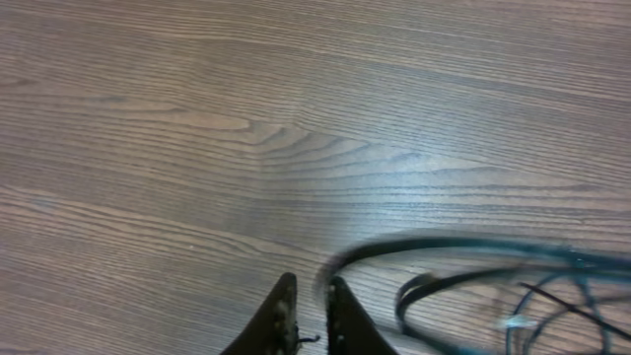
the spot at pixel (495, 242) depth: 13.0 in.
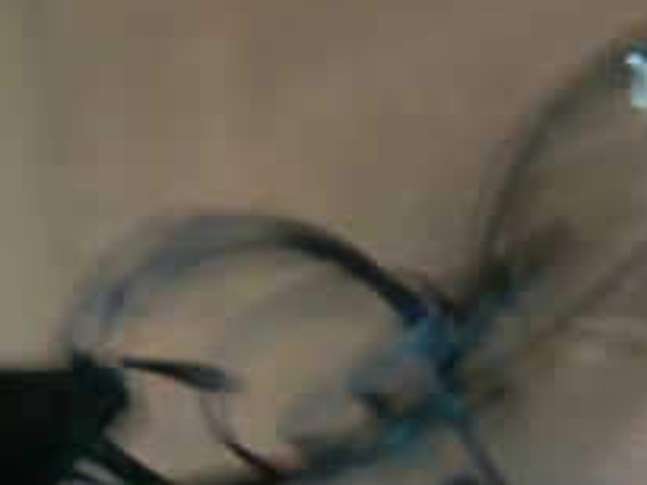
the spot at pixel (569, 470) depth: 19.9 in.
